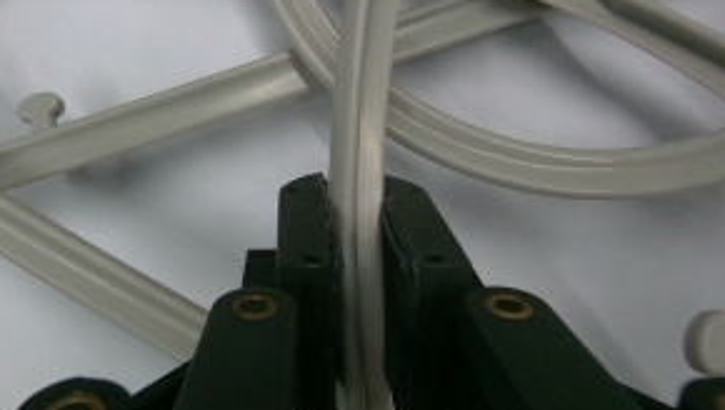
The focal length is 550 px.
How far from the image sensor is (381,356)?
82mm

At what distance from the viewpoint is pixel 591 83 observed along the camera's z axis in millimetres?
130

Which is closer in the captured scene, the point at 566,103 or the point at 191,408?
the point at 191,408

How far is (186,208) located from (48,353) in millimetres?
46

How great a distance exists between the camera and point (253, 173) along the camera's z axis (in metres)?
0.13

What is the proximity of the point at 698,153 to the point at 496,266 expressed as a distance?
43 mm

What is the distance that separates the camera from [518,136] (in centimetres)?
12.8

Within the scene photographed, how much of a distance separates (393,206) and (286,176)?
4.8cm

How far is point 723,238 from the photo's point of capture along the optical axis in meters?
0.12

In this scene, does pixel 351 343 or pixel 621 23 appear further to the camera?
pixel 621 23

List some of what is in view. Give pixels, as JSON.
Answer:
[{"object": "grey hanger", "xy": [361, 86]}]

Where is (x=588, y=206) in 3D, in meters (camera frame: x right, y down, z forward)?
(0.049, 0.000, 0.125)

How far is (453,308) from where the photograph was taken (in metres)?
0.07

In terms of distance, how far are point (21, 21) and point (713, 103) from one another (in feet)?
0.56

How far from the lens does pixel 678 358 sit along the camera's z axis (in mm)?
120

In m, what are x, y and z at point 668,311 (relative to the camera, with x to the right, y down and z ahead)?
(0.063, 0.022, 0.122)

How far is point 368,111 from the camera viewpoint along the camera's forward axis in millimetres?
85
